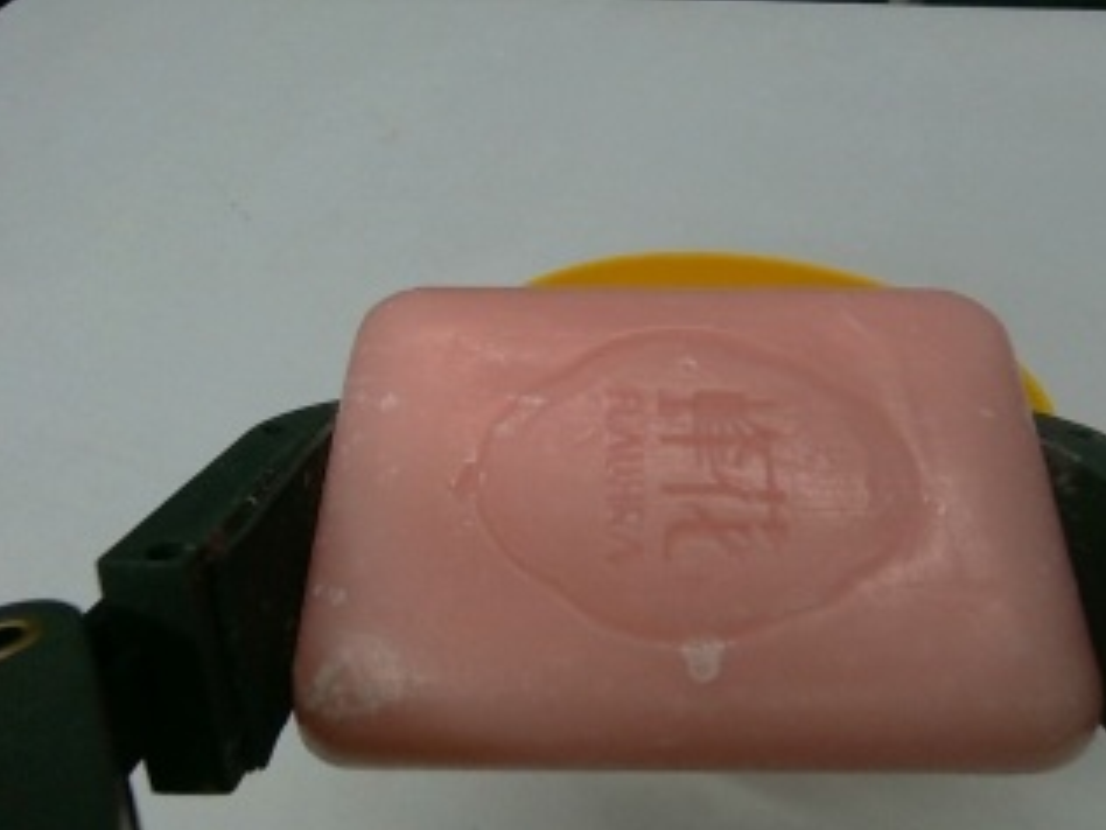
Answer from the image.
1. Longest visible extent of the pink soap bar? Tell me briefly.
Probably 2.9 in.
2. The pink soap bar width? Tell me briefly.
About 1.9 in across.
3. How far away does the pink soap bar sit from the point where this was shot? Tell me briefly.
Around 2.9 in.
